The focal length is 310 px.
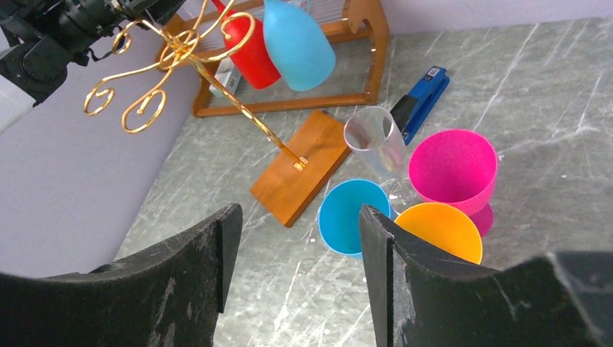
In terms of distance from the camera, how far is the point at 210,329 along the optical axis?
0.108 meters

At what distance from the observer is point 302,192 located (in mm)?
558

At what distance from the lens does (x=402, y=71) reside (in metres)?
0.595

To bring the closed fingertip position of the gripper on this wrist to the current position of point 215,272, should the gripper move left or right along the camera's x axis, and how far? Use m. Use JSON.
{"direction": "left", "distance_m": 0.029}

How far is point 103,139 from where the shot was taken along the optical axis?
718mm

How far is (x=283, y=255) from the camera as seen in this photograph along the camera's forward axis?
54.6 centimetres

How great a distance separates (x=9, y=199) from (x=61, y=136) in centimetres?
15.0

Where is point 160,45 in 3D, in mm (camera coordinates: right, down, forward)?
(-386, -320, 791)

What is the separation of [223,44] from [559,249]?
0.795 metres

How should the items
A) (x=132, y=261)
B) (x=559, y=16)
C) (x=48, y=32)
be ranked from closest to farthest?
(x=132, y=261) < (x=48, y=32) < (x=559, y=16)

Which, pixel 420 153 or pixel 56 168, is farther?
pixel 56 168

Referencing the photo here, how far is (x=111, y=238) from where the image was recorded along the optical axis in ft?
2.513

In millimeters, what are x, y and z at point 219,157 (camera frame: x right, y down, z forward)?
(-218, -35, 736)

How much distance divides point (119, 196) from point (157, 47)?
38.4 cm

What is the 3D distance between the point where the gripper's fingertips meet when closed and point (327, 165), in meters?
0.412

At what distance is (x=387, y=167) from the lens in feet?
1.162

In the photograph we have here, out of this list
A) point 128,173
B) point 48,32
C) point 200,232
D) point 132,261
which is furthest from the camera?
point 128,173

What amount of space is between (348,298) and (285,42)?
367mm

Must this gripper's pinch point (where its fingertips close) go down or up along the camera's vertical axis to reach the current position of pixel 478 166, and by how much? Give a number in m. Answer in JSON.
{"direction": "up", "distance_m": 0.025}

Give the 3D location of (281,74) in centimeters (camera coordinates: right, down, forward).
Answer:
(-4.2, -13.3, 43.1)

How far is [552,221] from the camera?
1.277ft

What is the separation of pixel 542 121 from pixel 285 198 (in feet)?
1.367

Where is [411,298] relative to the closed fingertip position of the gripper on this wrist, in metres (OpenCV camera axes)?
(0.029, 0.011, -0.076)

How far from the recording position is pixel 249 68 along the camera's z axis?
0.444 m

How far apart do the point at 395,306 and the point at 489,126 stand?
0.474 m

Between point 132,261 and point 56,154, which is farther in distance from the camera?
point 56,154

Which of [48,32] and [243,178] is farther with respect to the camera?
[243,178]
